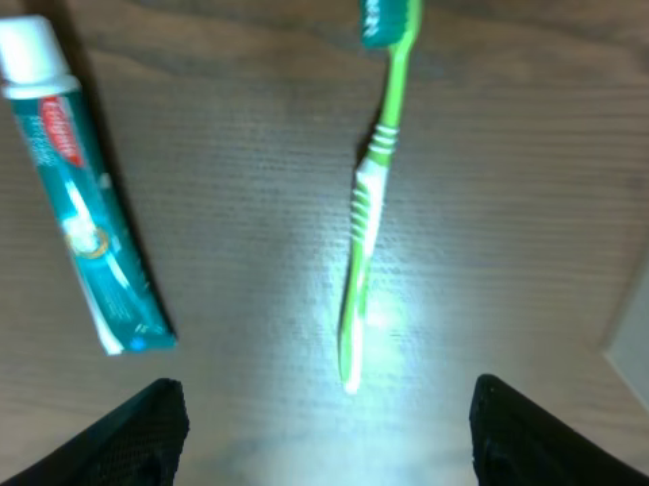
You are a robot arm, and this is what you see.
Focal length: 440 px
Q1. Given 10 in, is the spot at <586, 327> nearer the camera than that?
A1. yes

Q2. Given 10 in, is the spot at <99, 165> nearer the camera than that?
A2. yes

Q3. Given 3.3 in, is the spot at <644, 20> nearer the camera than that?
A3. no

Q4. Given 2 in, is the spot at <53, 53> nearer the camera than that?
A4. no

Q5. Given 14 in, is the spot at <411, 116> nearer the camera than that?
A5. yes

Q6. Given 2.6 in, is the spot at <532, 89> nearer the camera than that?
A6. no

